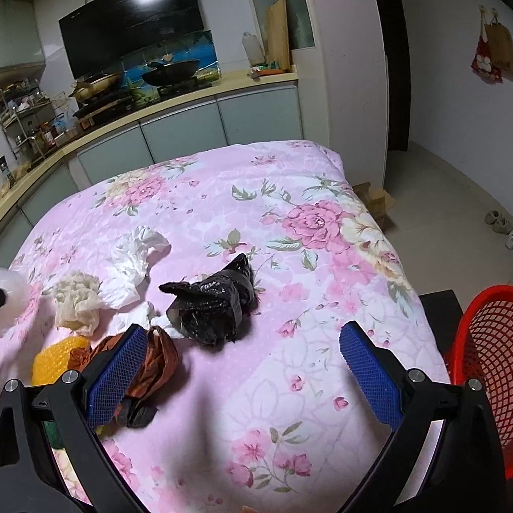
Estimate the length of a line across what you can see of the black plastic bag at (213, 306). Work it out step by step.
Actual span ≈ 6.7 cm
Edge pixels: (170, 323), (255, 290)
Span in pixels = √((255 - 170)² + (323 - 290)²) = 91 px
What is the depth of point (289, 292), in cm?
19.1
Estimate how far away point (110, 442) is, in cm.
12.3
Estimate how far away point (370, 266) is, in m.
0.189
